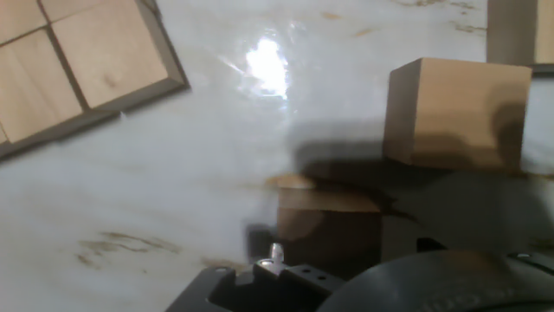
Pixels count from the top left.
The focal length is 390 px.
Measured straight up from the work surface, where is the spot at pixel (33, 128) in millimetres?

Approximately 49 mm.

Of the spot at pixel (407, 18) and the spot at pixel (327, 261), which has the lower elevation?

The spot at pixel (407, 18).

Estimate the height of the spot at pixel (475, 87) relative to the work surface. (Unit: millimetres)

Approximately 58 mm.

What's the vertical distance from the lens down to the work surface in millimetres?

Approximately 272 mm.

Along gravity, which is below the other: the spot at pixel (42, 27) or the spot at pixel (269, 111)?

The spot at pixel (269, 111).

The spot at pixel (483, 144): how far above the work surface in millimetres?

Approximately 58 mm.

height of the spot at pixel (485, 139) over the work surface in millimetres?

Approximately 58 mm.

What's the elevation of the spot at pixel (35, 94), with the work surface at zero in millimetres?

Approximately 49 mm.

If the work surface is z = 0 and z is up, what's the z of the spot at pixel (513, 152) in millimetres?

Approximately 58 mm.

